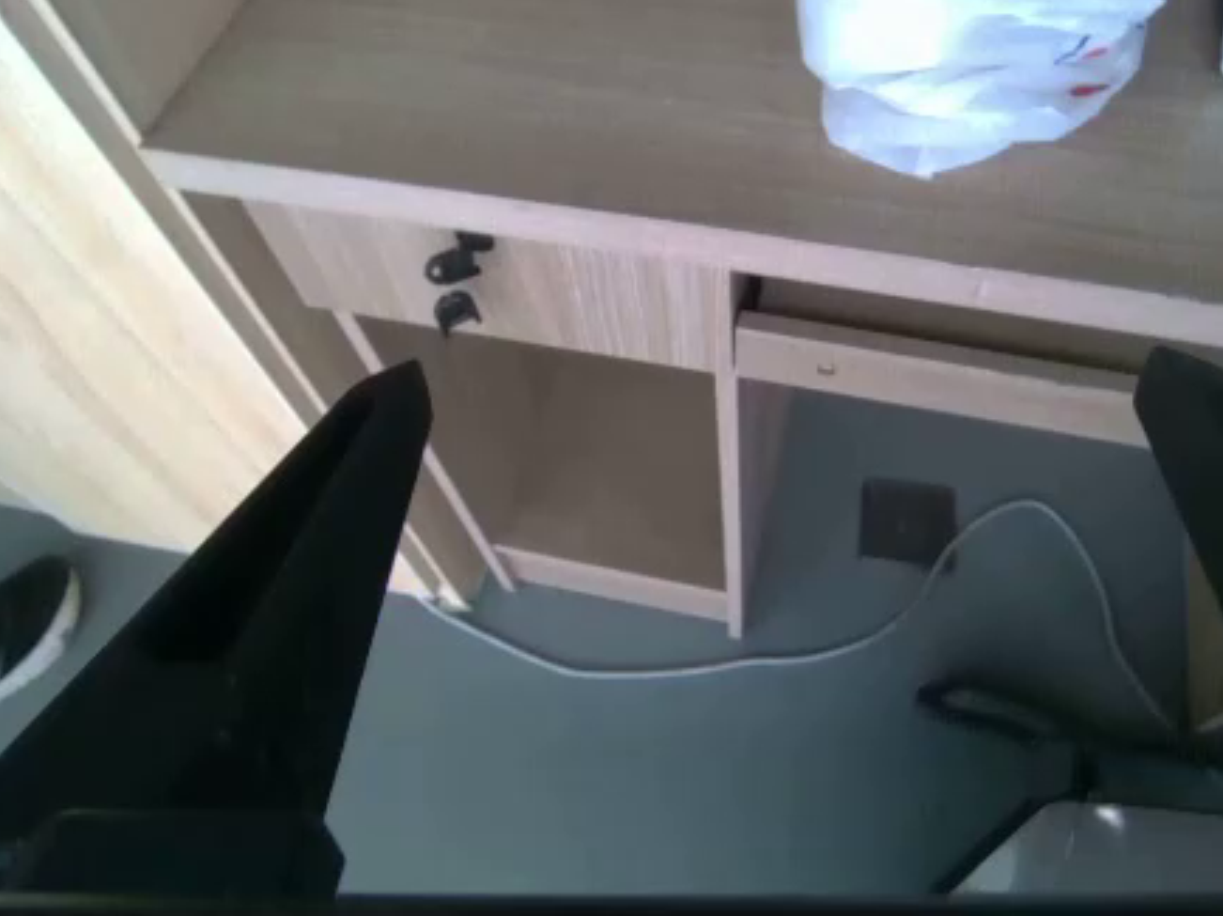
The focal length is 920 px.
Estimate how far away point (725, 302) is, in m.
0.50
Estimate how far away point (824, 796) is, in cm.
95.0
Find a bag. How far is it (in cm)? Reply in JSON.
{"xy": [970, 52], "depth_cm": 40.7}
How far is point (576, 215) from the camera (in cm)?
44.9
